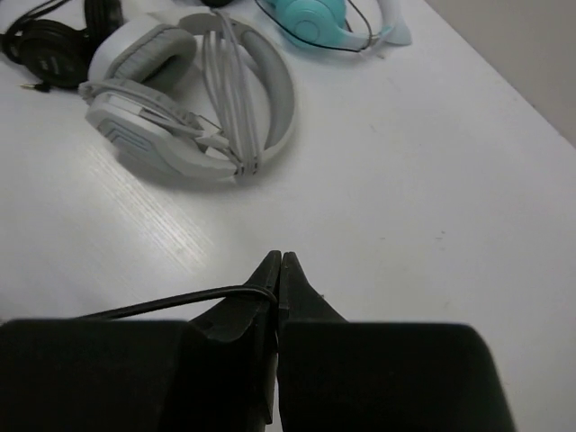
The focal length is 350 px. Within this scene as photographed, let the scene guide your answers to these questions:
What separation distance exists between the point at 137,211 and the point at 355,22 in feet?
1.271

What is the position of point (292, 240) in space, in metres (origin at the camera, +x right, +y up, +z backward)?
(-0.005, -0.032, -0.417)

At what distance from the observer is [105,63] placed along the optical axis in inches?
12.93

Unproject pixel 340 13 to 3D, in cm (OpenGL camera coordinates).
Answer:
(5.6, 24.8, -43.6)

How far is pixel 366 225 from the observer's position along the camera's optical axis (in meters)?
0.444

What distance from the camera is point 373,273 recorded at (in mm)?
431

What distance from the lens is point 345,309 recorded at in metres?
0.412

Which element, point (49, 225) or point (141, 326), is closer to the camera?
point (141, 326)

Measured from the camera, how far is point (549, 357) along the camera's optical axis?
1.512 ft

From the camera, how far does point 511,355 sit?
1.472 ft

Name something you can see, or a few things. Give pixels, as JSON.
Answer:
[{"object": "thin dark cable", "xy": [171, 301]}]

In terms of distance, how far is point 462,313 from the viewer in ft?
1.463

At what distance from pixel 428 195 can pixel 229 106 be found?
0.931ft

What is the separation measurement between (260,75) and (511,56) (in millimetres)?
385

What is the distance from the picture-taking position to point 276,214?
420 millimetres

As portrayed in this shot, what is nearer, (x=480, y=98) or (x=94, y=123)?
(x=94, y=123)

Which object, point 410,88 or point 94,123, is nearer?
point 94,123

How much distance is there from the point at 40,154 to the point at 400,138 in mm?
434
